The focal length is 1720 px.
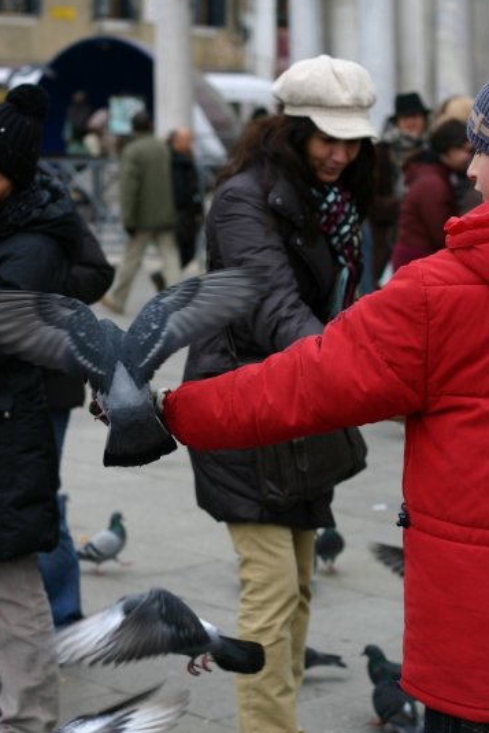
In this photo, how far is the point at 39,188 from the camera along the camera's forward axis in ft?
16.7

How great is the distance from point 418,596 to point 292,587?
5.23 ft

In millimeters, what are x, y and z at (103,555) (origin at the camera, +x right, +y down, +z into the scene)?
(-597, 799, 7259)

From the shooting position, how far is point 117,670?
6.07m

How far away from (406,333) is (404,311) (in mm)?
40

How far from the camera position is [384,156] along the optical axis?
11386mm

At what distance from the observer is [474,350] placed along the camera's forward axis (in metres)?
3.08

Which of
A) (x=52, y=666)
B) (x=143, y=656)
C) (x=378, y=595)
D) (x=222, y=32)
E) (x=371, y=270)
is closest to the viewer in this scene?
(x=143, y=656)

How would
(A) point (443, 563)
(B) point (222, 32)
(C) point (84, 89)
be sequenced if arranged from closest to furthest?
(A) point (443, 563) → (C) point (84, 89) → (B) point (222, 32)

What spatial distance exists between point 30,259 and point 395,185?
7391mm

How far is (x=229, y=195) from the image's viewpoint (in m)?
4.76

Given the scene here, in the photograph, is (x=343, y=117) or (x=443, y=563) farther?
(x=343, y=117)

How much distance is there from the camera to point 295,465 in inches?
188

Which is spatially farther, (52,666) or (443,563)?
(52,666)

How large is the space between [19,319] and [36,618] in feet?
5.17

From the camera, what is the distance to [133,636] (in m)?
4.30

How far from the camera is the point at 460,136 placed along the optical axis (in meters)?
8.73

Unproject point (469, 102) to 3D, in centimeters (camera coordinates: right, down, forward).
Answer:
(128, -151, 980)

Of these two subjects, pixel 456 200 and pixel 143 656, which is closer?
pixel 143 656

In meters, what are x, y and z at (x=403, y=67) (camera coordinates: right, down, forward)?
(2.12, -3.99, 23.00)

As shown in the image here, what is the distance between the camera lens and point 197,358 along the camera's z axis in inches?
190

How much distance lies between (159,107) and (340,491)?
1212 cm

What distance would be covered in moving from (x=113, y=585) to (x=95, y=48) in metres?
27.0
